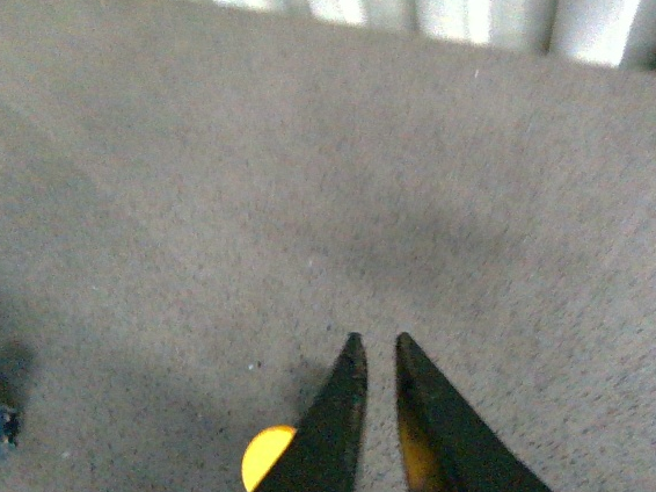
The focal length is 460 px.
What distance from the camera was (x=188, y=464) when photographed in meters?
0.295

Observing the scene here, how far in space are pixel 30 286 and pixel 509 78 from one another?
436 millimetres

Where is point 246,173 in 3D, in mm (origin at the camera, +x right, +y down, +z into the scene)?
(-70, -62, 396)

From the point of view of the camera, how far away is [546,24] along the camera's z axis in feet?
1.324

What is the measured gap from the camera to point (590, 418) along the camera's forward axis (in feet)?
0.848

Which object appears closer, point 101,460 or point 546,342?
point 546,342

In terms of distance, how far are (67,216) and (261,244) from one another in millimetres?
189

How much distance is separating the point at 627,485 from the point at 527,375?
0.072m

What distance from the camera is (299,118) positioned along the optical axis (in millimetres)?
414

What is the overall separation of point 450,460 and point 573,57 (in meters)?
0.418

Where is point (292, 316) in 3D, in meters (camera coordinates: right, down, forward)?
(-0.025, 0.049, 0.326)

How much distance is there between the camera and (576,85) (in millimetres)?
366

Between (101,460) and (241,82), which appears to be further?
(241,82)

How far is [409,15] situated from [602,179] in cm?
24.7

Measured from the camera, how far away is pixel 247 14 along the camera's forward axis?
1.644ft

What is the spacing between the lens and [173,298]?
1.154 ft

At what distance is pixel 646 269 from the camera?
289mm

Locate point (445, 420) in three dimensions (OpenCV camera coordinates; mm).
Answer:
(19, 27, 72)

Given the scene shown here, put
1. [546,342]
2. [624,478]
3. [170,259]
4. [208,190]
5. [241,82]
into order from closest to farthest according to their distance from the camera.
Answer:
[624,478]
[546,342]
[170,259]
[208,190]
[241,82]

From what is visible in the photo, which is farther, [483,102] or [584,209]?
[483,102]

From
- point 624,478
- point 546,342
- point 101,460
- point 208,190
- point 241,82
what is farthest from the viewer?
point 241,82

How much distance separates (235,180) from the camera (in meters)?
0.395

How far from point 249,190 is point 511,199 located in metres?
0.207
